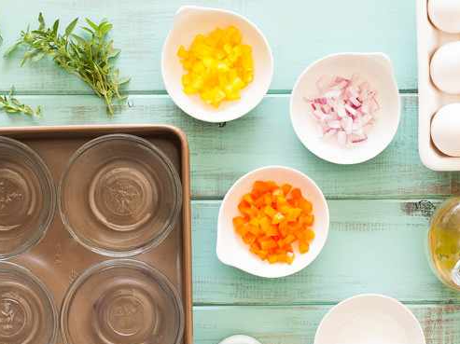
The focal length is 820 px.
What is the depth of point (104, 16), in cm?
72.0
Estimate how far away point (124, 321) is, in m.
0.68
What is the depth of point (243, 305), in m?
0.72
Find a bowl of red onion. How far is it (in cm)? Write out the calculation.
Location: (346, 106)
Opposite edges: (312, 152), (386, 55)
Size in pixels = sqrt((386 - 312)^2 + (152 - 55)^2) = 122 px
Physical size: about 10.7 cm
Depth = focal length * physical size / size in pixels = 820 * 10.7 / 122 = 71.9 cm
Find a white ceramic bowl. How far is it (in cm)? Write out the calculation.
Location: (204, 26)
Opposite edges: (177, 10), (249, 111)
Size in pixels = sqrt((249 - 177)^2 + (111 - 10)^2) = 124 px
Physical size: about 10.7 cm
Depth = focal length * physical size / size in pixels = 820 * 10.7 / 124 = 70.8 cm
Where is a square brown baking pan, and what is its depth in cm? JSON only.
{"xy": [55, 259], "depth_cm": 68.6}
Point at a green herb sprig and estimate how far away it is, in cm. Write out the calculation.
Location: (77, 55)
Opposite edges: (27, 29), (127, 81)
Size in pixels = sqrt((127 - 27)^2 + (81 - 29)^2) = 113 px
Physical size: about 9.7 cm
Depth = focal length * physical size / size in pixels = 820 * 9.7 / 113 = 70.4 cm
